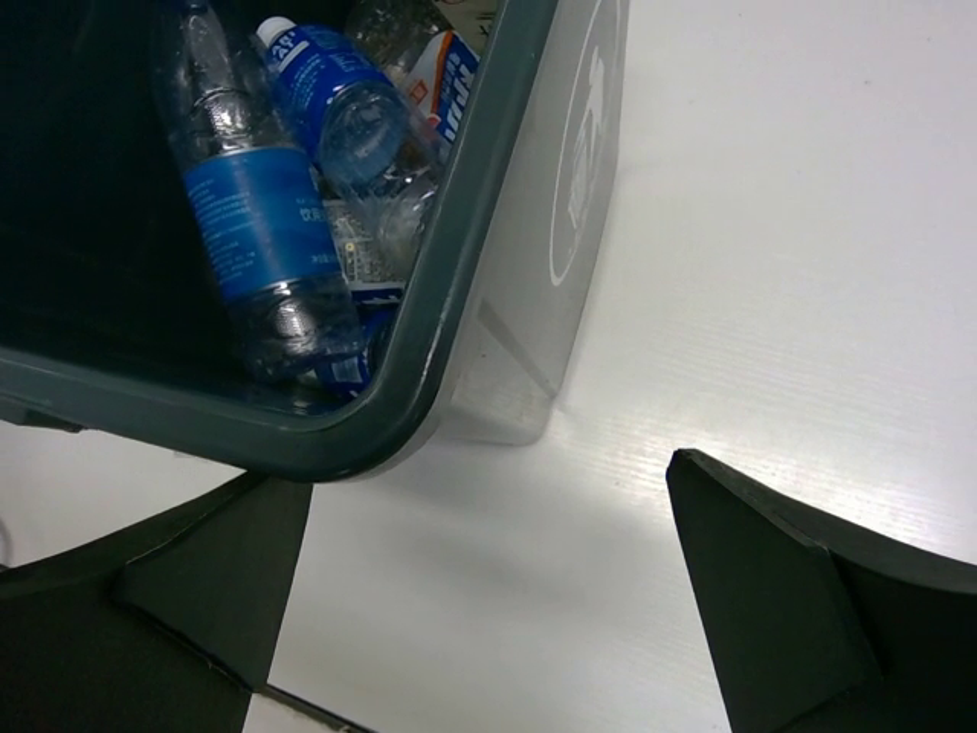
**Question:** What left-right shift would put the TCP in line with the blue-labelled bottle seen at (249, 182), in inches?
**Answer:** 4.6 to the left

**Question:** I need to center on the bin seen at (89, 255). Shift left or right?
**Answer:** left

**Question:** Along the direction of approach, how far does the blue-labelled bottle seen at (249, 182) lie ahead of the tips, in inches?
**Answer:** 7.0

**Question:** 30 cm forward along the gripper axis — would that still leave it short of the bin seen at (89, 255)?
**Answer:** no

